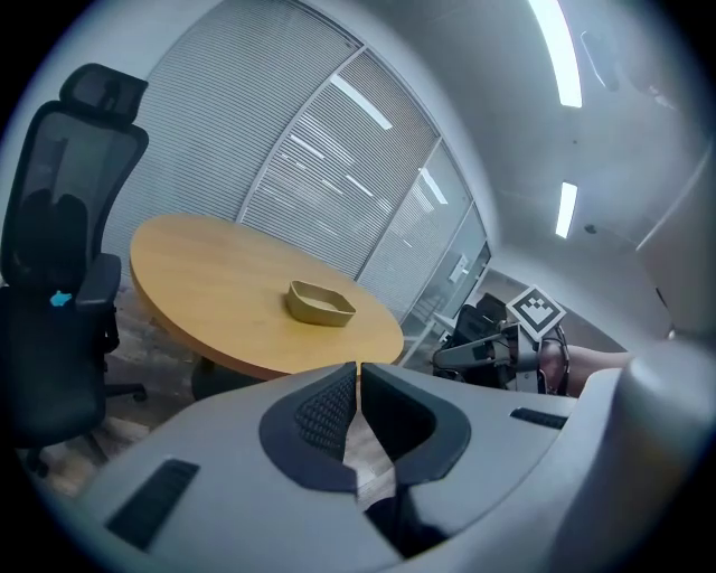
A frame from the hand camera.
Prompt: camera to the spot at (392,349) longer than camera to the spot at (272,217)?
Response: no

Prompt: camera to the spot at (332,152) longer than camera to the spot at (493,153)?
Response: no

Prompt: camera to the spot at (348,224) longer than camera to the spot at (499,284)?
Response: no

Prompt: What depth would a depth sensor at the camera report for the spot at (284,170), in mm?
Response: Roughly 1045 millimeters.

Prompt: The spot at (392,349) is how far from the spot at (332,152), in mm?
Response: ~1470 millimeters

